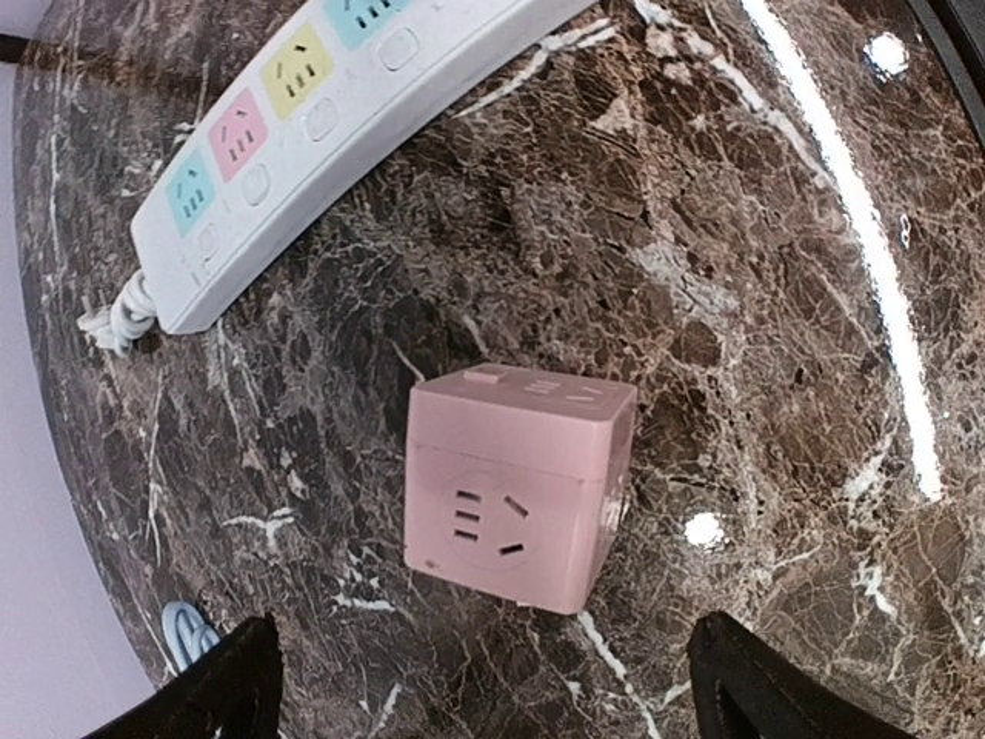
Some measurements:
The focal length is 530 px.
An instruction says 'move ___ from the pink cube near (517, 453) to reach the power strip near (354, 76)' in the camera's view. Which word would make it wrong, right or left?
[1] right
[2] left
1

Suppose the power strip near (354, 76) and the pink cube near (517, 453) swapped spots. In the image, which side of the pink cube near (517, 453) would the power strip near (354, 76) then be on: right or left?
[1] right
[2] left
1

